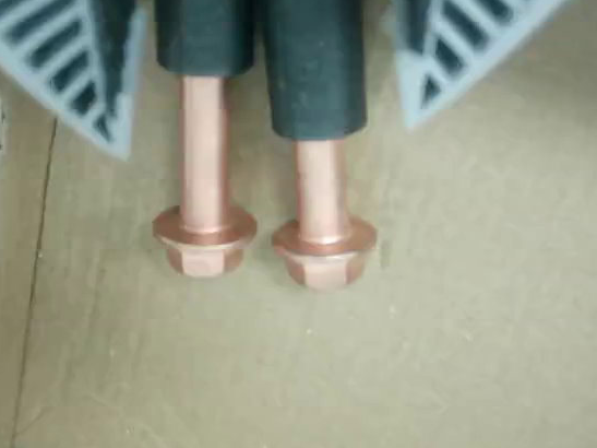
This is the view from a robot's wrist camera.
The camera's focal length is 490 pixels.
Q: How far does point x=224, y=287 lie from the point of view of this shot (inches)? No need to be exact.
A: 5 in
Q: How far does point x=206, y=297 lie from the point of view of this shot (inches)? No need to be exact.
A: 5 in
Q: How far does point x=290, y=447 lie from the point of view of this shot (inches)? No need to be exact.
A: 5 in
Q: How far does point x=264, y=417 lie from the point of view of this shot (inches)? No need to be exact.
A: 5 in
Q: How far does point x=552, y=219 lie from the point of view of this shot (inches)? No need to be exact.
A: 4 in
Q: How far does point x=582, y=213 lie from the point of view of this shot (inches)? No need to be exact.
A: 4 in
